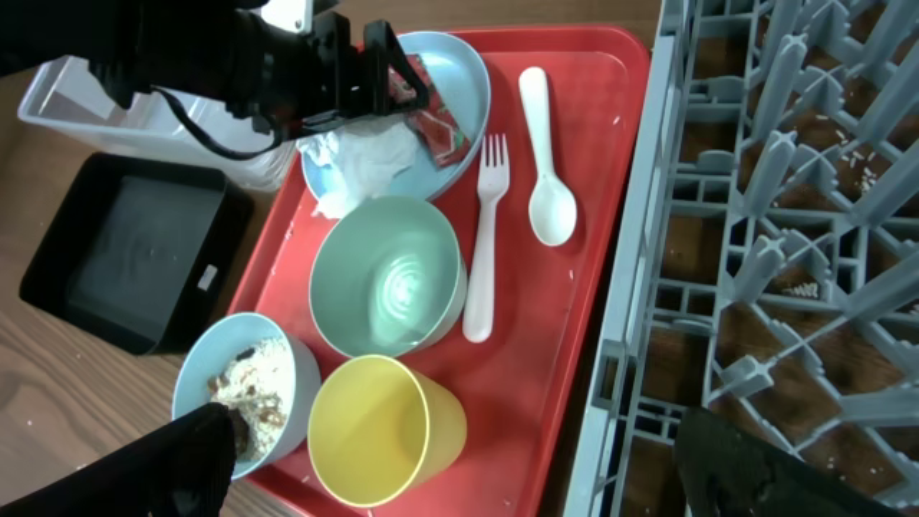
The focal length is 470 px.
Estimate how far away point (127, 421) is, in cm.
43.6
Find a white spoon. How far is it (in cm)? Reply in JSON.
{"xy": [553, 207], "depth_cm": 33.4}
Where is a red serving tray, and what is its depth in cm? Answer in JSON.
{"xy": [509, 374], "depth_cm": 31.5}
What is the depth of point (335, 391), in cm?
26.9
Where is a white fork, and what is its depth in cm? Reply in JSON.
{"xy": [496, 160], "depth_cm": 36.8}
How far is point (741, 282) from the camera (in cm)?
24.4
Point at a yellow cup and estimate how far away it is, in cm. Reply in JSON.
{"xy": [388, 418], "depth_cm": 31.0}
